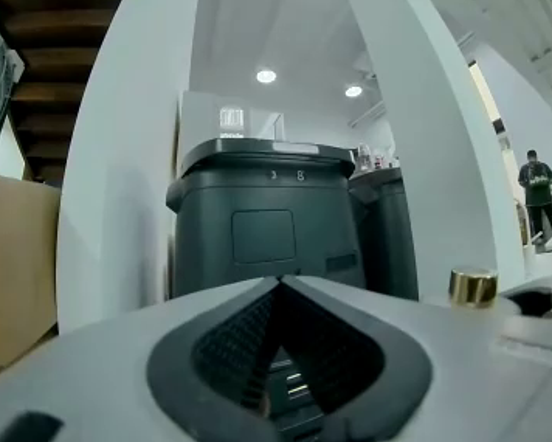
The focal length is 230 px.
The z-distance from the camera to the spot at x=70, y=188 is 36.3 centimetres.
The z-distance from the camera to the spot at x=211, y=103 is 158.3 centimetres.
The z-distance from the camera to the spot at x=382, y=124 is 637.8 centimetres.
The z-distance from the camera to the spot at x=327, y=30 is 411.2 centimetres.
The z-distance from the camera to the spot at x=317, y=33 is 419.5 centimetres.
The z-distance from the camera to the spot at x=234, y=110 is 164.1 centimetres.
